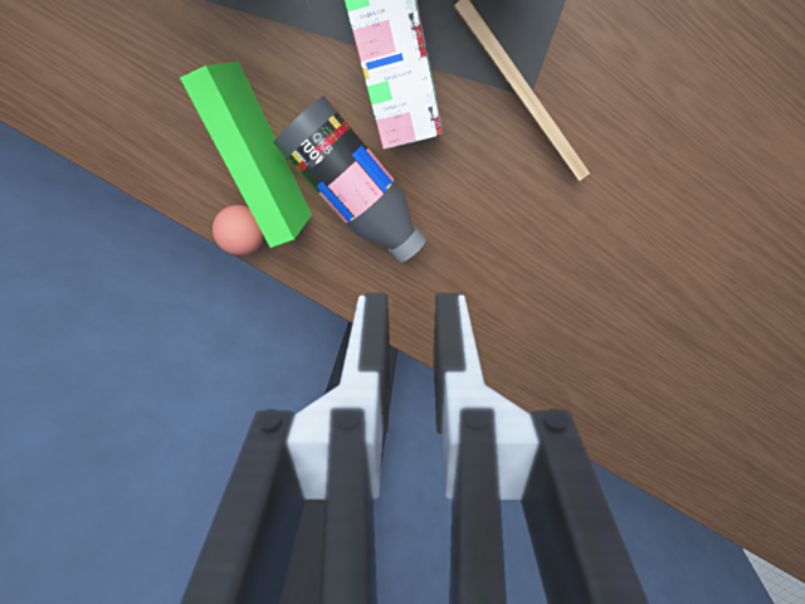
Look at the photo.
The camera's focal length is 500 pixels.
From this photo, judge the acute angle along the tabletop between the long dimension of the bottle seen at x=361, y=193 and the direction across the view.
50°
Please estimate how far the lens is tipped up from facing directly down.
28°
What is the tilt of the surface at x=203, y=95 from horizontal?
0°
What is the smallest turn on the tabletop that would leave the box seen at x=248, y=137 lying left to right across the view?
69°
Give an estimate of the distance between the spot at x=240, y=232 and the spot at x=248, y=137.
8 cm
